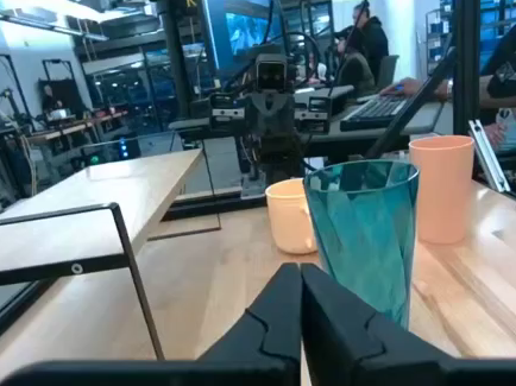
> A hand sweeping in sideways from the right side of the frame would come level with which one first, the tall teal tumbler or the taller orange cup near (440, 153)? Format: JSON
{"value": "the taller orange cup"}
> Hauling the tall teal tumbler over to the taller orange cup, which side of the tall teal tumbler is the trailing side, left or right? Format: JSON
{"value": "left"}
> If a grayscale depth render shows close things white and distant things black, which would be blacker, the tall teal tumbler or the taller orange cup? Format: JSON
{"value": "the taller orange cup"}
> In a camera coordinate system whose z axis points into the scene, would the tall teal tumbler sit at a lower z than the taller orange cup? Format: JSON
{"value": "yes"}
